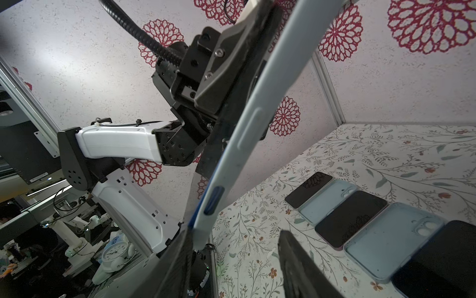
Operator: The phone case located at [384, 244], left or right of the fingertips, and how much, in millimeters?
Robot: 259 right
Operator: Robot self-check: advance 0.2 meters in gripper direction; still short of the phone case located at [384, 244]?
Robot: nope
